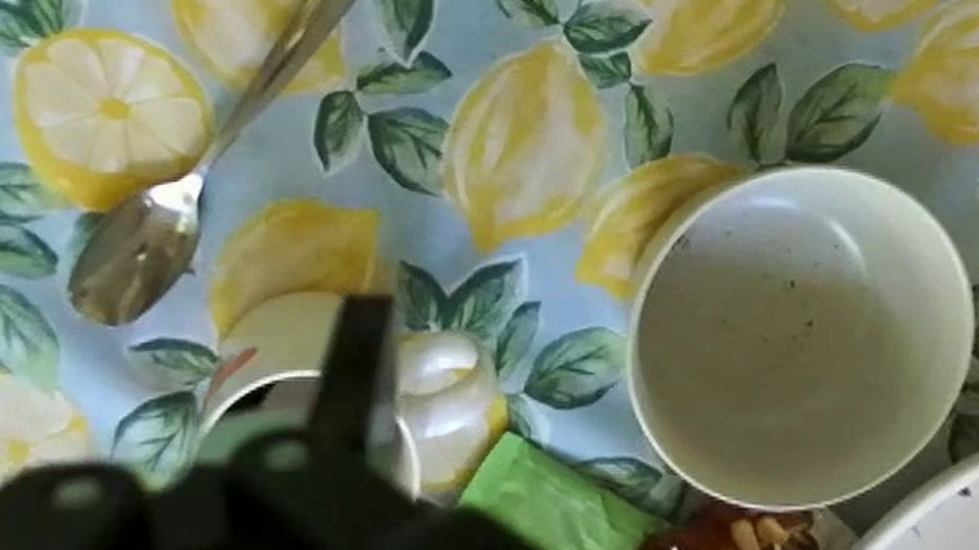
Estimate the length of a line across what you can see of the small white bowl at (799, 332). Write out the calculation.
Actual span ≈ 13.9 cm
Opposite edges: (630, 328), (971, 349)
Span in the image = √((971 − 630)² + (349 − 328)²) = 342 px
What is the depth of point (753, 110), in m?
0.51
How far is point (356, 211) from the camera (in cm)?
49.9
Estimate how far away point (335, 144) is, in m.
0.49
